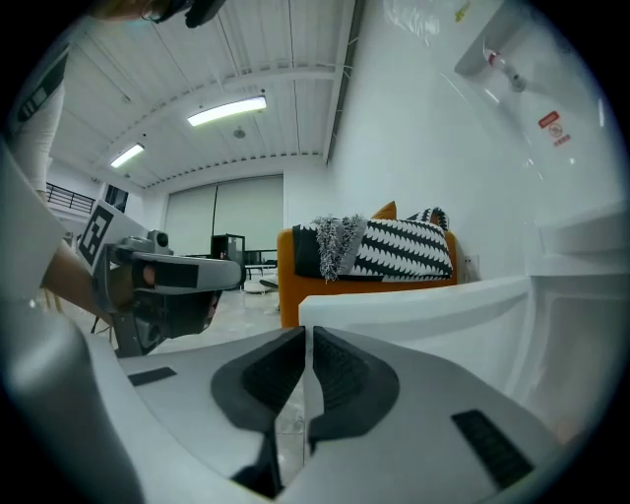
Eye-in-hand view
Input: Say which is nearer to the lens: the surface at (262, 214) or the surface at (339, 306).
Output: The surface at (339, 306).
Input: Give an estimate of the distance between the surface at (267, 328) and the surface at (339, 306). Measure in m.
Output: 1.03 meters
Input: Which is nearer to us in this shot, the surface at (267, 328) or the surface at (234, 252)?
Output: The surface at (267, 328) is the nearer one.
